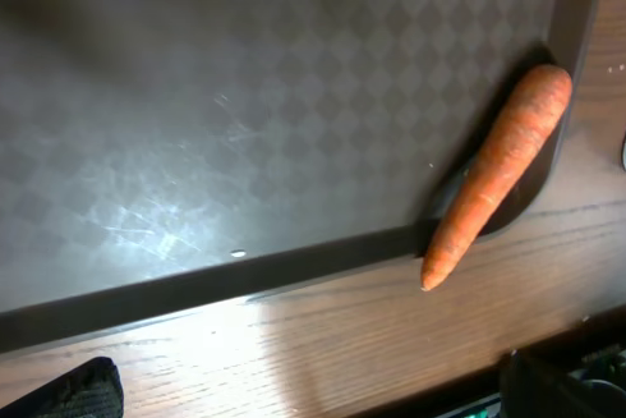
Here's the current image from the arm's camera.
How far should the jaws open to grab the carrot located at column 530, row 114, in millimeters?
about 23 mm
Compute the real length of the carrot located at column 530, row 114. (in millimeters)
about 132 mm
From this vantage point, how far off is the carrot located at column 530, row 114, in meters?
about 0.209 m
